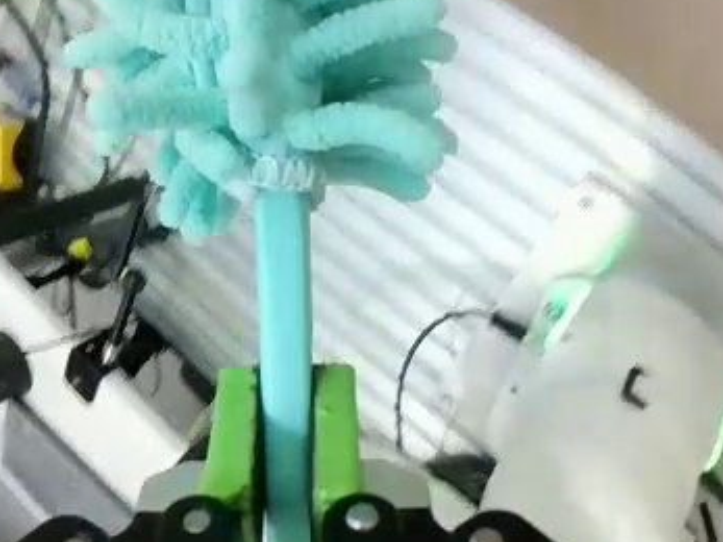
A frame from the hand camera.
[request] What's the z-distance of the spot at (674,199) from the camera in inches?
[reply] 19.8 inches
[request] In three-dimensional space, how far apart are the spot at (565,115) and the spot at (707,307) in inches?
[reply] 6.8 inches
[request] What distance separates the spot at (565,115) from the camera in inches?
[reply] 20.5 inches
[request] Distance between the spot at (674,199) and the spot at (599,463) please
Measure in inches.
[reply] 9.4 inches
[request] Which is closer to the camera if you compare the spot at (599,463) and the spot at (292,71)?
[reply] The spot at (292,71)
[request] Which sits closer to the camera, the spot at (707,307) or the spot at (323,522), in this frame?
[reply] The spot at (323,522)
